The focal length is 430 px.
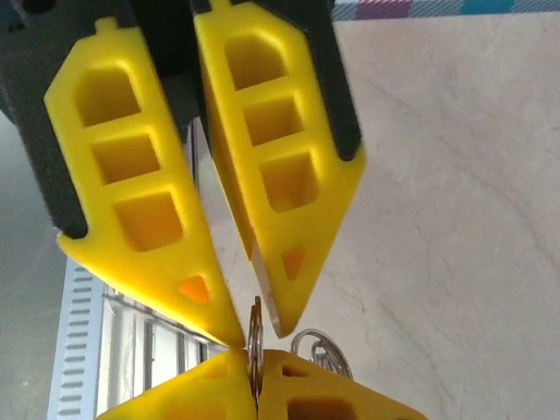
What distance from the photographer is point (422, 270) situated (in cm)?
44.1

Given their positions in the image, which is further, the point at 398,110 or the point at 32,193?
the point at 398,110

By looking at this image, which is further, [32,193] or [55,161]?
[32,193]

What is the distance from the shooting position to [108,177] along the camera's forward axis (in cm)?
7.9

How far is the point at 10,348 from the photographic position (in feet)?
1.20

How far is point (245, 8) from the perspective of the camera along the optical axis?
0.08 metres

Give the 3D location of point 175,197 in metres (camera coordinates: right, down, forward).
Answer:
(-0.019, -0.002, 0.077)

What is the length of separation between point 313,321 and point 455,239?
17.9 centimetres

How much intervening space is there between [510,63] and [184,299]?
66.3cm

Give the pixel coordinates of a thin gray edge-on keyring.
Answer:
(255, 334)

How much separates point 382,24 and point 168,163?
2.091 feet

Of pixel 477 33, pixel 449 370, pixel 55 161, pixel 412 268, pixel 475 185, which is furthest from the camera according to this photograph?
pixel 477 33

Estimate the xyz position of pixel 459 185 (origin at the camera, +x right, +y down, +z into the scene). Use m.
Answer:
(0.202, -0.028, 0.498)

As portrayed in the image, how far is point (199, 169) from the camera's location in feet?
1.57

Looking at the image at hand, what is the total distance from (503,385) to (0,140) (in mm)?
584

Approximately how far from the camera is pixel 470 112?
1.821ft

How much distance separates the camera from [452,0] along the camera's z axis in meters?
0.70

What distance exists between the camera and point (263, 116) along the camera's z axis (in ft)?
0.27
